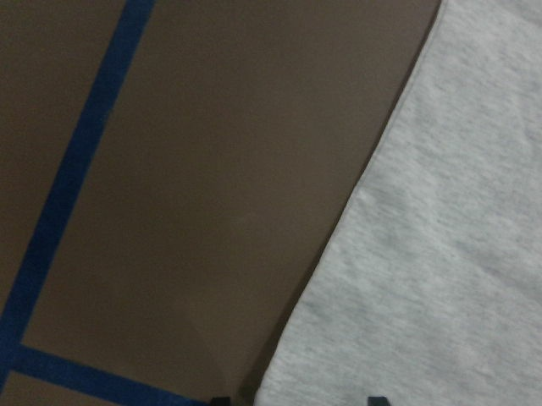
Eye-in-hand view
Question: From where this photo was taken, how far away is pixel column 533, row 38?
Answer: around 16.9 cm

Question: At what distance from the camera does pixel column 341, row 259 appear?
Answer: around 15.6 cm

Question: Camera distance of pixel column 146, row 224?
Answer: around 15.0 cm

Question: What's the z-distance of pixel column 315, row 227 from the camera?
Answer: around 15.6 cm

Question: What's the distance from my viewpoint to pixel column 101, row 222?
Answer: around 14.8 cm

